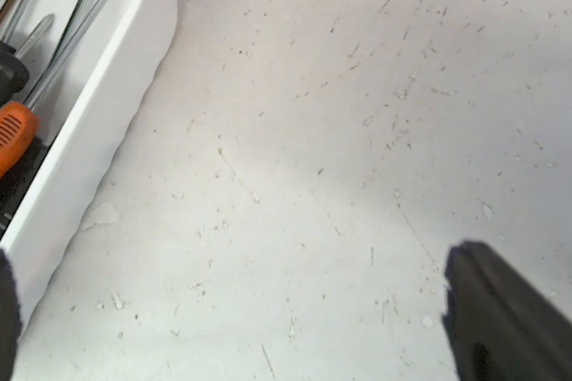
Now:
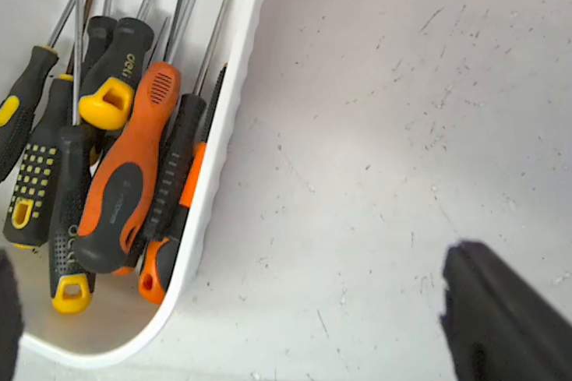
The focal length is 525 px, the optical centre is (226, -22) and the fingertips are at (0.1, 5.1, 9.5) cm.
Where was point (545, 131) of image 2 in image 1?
[525, 121]
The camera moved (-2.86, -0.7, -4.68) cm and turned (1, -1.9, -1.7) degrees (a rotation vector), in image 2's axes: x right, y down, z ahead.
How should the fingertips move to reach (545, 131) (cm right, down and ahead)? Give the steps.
Same point in image 1: (525, 121)
Lens distortion: small, but non-square pixels can throw off triangulation
Depth by eye ~ 27.2 cm
Right of the camera ~ 16.6 cm
Down from the camera ~ 7.4 cm
From the fingertips = (right, down, depth) - fingertips = (16.6, 7.4, 27.2) - (0.1, 5.1, 9.5) = (16.5, 2.3, 17.7) cm
Between the fingers? no
